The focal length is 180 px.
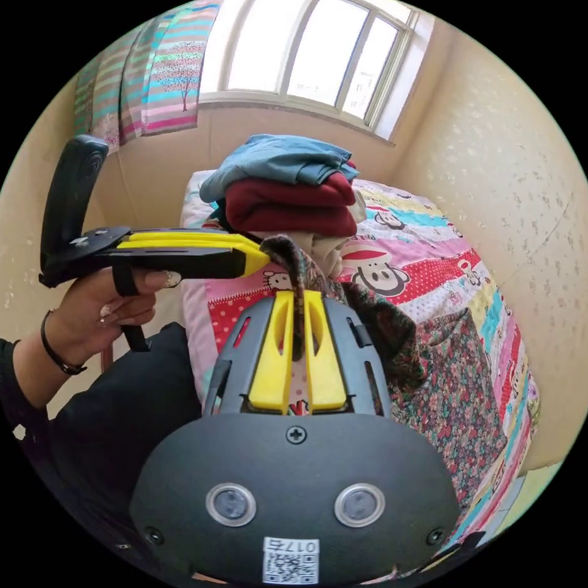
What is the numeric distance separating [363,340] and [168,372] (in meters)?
0.266

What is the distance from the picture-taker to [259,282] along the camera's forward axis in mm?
284

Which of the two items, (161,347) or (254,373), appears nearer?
(254,373)

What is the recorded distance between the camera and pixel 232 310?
257mm

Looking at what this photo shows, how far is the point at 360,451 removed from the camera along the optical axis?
0.037 meters

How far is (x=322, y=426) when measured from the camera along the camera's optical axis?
45 millimetres

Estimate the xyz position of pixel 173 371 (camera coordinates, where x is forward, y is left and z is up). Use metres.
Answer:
(0.209, 0.179, -0.113)

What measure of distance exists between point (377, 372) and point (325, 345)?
0.027 metres

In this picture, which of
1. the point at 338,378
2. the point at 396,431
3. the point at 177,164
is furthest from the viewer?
the point at 177,164

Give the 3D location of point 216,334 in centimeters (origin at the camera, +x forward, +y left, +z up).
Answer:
(23.7, 11.3, -5.8)

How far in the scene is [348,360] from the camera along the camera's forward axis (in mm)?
72

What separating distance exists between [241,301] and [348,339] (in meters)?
0.214

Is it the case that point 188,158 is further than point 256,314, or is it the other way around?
point 188,158

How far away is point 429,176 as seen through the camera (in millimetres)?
1054

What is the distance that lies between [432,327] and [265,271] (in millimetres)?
359

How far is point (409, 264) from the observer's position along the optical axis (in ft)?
1.314

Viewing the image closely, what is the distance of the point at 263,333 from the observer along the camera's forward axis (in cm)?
8.5

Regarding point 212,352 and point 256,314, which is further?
point 212,352

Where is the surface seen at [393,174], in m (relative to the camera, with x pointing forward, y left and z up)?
(1.295, -0.935, 1.141)

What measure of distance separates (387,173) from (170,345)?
6.228 ft

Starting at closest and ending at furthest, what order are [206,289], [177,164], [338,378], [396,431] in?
[396,431] < [338,378] < [206,289] < [177,164]

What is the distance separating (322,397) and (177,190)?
1.296 m

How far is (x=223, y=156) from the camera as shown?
81.4 cm
